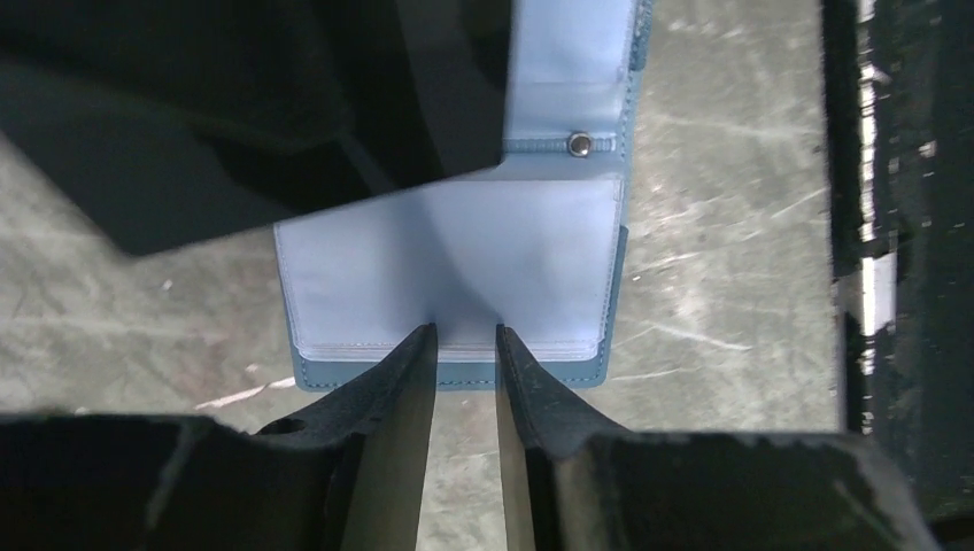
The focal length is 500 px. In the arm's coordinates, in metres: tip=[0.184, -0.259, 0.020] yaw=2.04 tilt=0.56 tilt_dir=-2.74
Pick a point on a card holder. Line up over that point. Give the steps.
Card holder: pixel (485, 249)
Where the gripper would land: (465, 324)
Gap right in the picture ≈ 0.006 m
Gap up in the picture ≈ 0.025 m
Picture right, in the arm's axes = (cos(yaw), sin(yaw)) = (cos(2.04), sin(2.04)) = (-0.452, 0.892)
Picture up, in the arm's axes = (-sin(yaw), cos(yaw)) = (-0.892, -0.452)
Move = gap right * picture right + gap up * picture up = 0.006 * (-0.452, 0.892) + 0.025 * (-0.892, -0.452) = (-0.025, -0.006) m
Target = tip + move = (0.184, -0.259) + (-0.025, -0.006) = (0.159, -0.265) m
Length of the move = sqrt((-0.025)^2 + (-0.006)^2) = 0.026 m
Lined up to begin with (within 0.02 m)? 0.026 >= 0.02, so no
